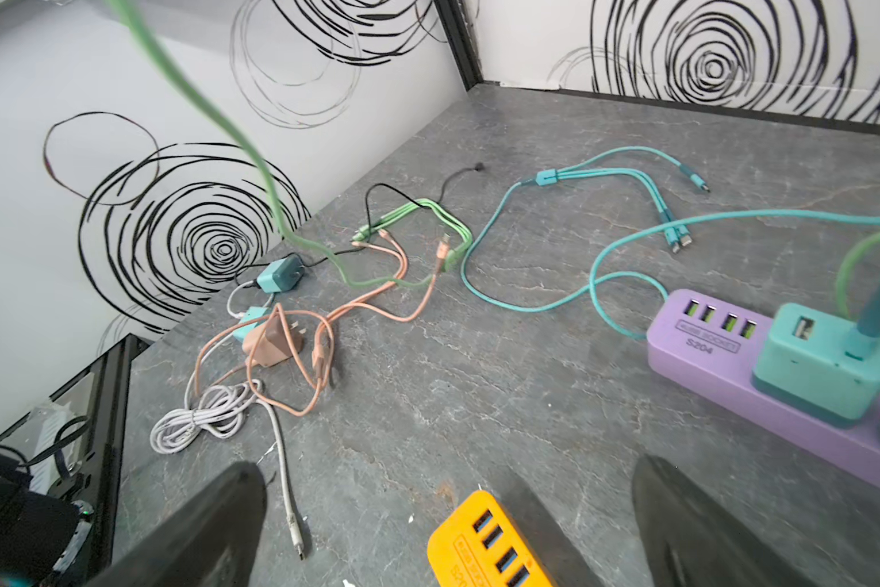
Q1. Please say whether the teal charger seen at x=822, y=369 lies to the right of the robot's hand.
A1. Yep.

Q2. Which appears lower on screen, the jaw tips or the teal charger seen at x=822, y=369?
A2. The jaw tips.

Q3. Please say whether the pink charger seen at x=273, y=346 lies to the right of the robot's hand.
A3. Nope.

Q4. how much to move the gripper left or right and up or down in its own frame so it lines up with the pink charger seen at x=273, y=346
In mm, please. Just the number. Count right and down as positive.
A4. [-179, 177]

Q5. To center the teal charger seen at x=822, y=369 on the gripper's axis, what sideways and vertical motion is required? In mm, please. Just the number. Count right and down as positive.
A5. [168, 31]

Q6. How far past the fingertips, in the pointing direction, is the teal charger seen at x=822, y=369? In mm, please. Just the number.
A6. 67

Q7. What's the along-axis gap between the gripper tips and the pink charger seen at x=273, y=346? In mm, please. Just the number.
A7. 265

